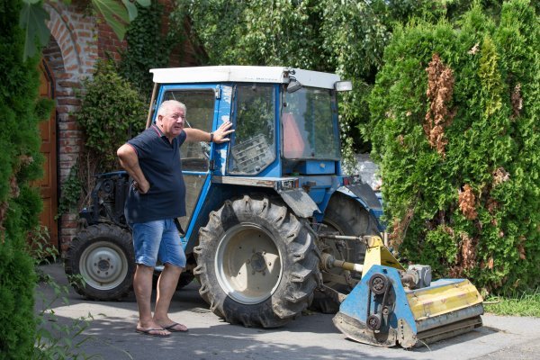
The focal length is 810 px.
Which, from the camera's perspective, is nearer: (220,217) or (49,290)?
(220,217)

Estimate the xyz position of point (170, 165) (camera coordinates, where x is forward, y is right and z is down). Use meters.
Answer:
(6.66, -0.82, -0.12)

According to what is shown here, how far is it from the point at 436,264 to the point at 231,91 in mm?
2770

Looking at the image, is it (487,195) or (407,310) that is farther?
(487,195)

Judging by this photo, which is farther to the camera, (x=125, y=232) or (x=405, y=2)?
(x=405, y=2)

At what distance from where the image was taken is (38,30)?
272 cm

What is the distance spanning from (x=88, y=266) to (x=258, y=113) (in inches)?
91.0

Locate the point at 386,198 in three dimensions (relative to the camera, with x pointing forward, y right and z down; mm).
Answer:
(8375, 1209, 191)

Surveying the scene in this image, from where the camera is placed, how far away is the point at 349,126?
11.9m

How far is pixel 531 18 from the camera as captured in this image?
8195mm

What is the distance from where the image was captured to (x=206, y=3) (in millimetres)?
11773

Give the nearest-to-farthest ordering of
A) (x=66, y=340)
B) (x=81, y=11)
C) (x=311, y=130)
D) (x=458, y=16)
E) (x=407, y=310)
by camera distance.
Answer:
(x=66, y=340) → (x=407, y=310) → (x=311, y=130) → (x=81, y=11) → (x=458, y=16)

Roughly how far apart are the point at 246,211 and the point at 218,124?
0.91m

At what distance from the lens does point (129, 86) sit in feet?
34.9

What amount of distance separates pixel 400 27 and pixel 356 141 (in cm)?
461

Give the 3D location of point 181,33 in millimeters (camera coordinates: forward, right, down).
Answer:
(12242, -1344, -2218)

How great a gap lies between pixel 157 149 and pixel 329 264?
1.90 m

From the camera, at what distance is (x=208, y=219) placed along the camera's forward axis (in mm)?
7570

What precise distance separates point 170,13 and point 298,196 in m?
6.07

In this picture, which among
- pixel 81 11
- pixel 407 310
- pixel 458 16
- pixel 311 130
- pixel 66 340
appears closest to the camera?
pixel 66 340

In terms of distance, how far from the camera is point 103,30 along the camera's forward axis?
1118 centimetres

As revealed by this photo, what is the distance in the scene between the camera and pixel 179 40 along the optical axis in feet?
40.3

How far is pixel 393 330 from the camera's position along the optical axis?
6324 mm
